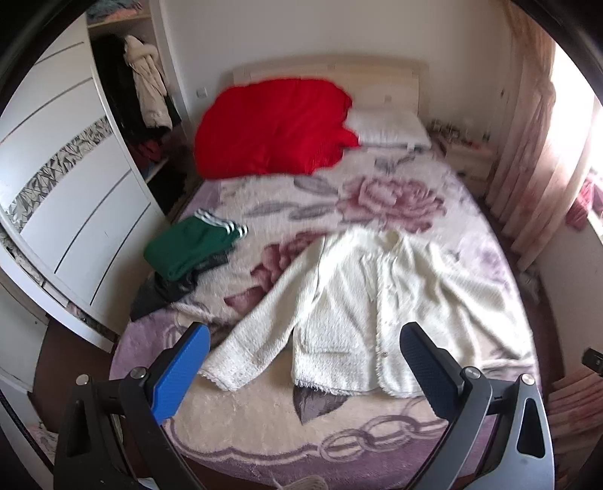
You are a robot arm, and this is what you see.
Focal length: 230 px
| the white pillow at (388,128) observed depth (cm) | 121.9 |
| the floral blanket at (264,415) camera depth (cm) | 42.6 |
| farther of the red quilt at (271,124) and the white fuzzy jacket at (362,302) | red quilt |
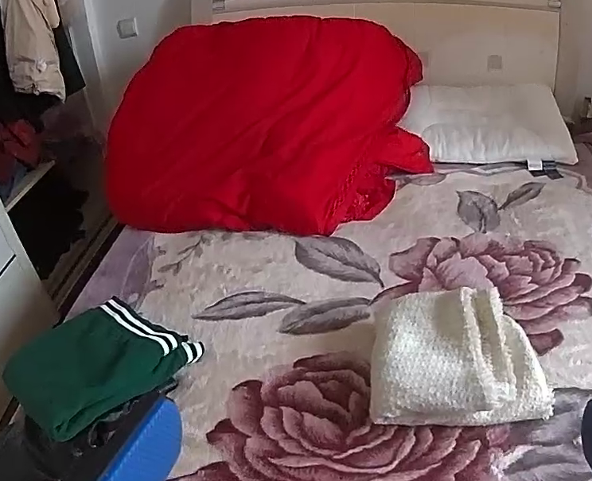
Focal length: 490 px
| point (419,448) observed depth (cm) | 70.5 |
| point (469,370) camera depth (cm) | 75.0 |
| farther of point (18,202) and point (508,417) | point (18,202) |
